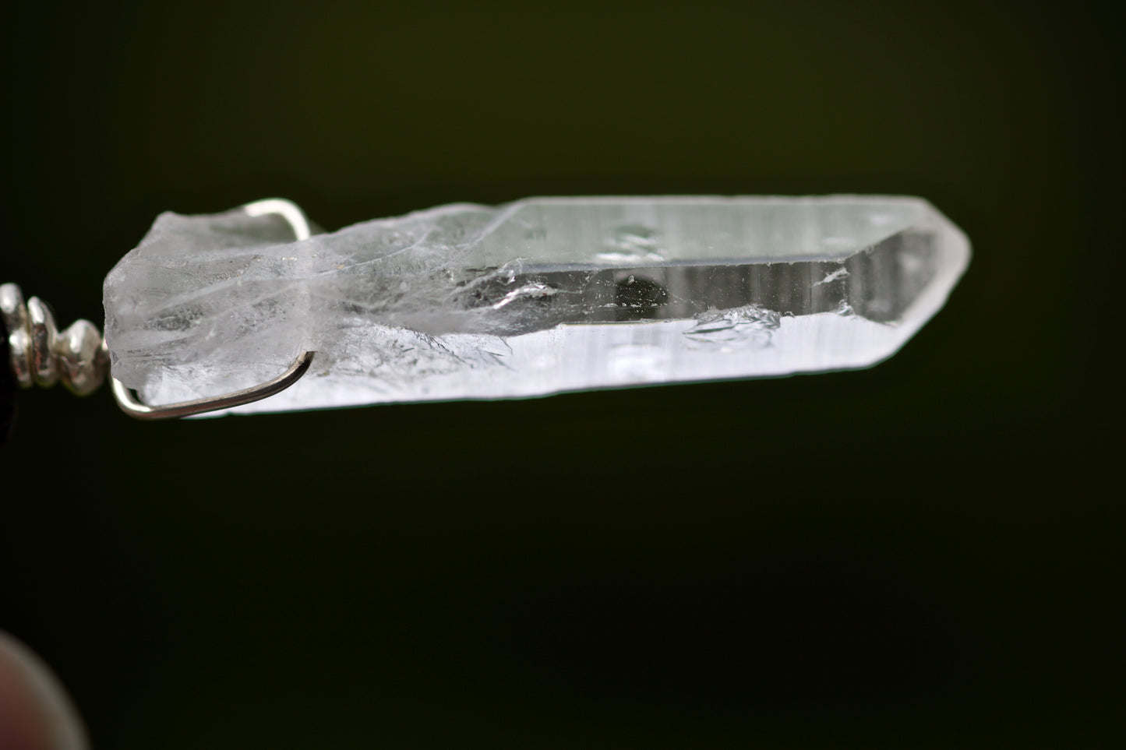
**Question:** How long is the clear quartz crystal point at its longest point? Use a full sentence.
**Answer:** The longest side of the clear quartz crystal point is approximately 0.033m.

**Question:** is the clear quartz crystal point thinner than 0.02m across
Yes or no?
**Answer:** Yes.

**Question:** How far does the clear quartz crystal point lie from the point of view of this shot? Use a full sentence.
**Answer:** Relative to the camera, the clear quartz crystal point sits at a depth of 0.045m.

